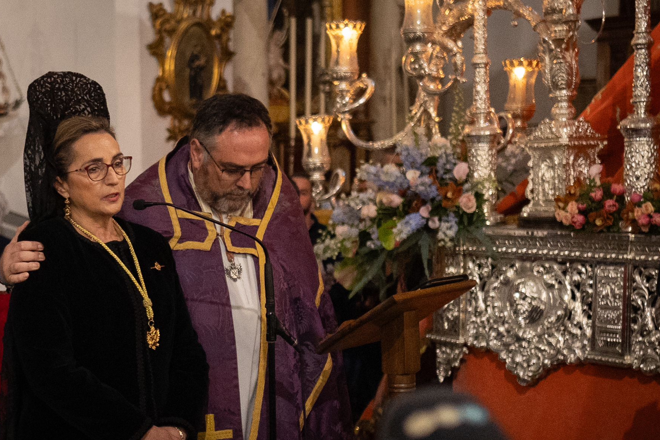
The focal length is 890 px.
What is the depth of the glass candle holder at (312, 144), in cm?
593.8
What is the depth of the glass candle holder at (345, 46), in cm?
488.3
